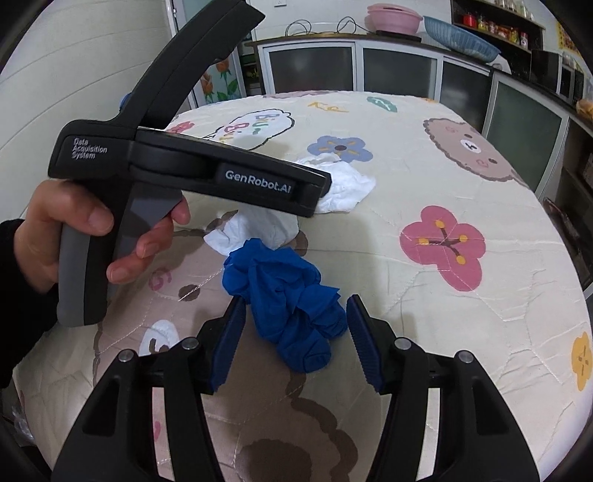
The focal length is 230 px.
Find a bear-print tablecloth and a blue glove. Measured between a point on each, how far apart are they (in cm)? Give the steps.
Bear-print tablecloth: pixel (463, 333), depth: about 10.9 cm
Blue glove: pixel (285, 296), depth: about 11.9 cm
Offset across the image: about 11.8 cm
Depth offset = 11.9 - 10.9 = 1.0 cm
Straight-line distance = sqrt(offset across the image^2 + depth offset^2) = sqrt(11.8^2 + 1.0^2) = 11.8 cm
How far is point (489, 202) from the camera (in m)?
0.184
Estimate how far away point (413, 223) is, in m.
0.174
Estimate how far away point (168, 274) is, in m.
0.162
